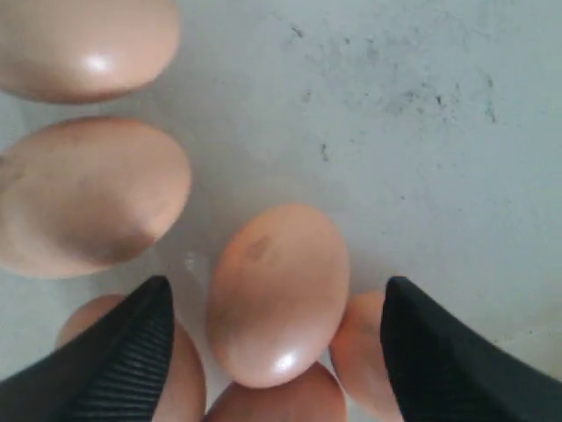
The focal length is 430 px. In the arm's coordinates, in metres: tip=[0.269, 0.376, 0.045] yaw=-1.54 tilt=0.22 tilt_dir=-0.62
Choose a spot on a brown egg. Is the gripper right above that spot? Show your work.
Brown egg: at (279, 285)
Where the gripper would land: (277, 307)
Gap right in the image ≈ 0.000 m
Gap up in the image ≈ 0.006 m
Image right, in the arm's axes = (cos(yaw), sin(yaw)) = (cos(-1.54), sin(-1.54)) = (0.031, -1.000)
Image up, in the arm's axes = (-sin(yaw), cos(yaw)) = (1.000, 0.031)
Move = gap right × image right + gap up × image up = 0.000 × (0.031, -1.000) + 0.006 × (1.000, 0.031) = (0.006, 0.000) m
New position = tip + move = (0.269, 0.376) + (0.006, 0.000) = (0.275, 0.376) m
Distance to move = √(0.006² + 0.000²) = 0.006 m
Lined up (within 0.02 m)? 0.006 < 0.02, so yes
